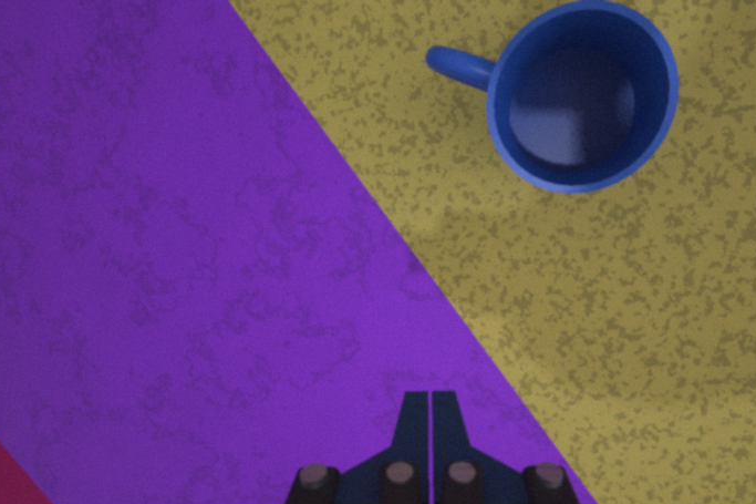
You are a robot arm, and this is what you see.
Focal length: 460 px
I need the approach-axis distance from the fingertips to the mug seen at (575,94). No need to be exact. Still 6 inches.
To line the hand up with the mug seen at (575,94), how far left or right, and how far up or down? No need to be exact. Go 3 inches to the right and 3 inches up.
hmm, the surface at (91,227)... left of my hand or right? It's left for the surface at (91,227).
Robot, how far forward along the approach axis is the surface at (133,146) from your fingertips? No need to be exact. 9 inches.
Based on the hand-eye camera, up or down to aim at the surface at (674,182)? Should be up.
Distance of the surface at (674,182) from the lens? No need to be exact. Somewhere near 9 inches.
